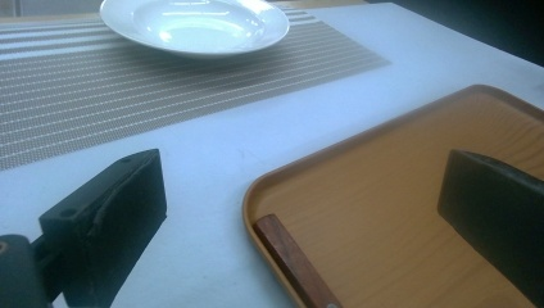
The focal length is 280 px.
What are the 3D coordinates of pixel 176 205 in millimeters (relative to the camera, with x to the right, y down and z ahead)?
(-63, 34, 182)

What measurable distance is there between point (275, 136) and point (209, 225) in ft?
0.332

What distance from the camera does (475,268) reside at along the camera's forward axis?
184mm

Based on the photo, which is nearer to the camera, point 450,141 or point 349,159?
point 349,159

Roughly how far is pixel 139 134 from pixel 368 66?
0.304 meters

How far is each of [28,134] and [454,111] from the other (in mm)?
409

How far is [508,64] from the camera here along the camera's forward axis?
1.508 feet

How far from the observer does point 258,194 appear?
19.2 centimetres

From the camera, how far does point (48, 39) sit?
11.83 inches

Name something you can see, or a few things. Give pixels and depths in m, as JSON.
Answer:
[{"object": "knife handle", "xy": [295, 262], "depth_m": 0.157}]

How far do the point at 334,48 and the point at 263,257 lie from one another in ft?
1.107

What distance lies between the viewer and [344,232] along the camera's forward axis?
0.186 metres

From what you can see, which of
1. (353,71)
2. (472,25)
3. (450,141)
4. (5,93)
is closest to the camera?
(5,93)

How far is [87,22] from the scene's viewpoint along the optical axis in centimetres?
34.4

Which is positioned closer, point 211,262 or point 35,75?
point 211,262

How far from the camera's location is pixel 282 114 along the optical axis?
0.271 metres

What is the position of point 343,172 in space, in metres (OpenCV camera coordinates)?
(0.057, 0.015, 0.223)

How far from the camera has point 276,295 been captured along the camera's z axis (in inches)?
6.01
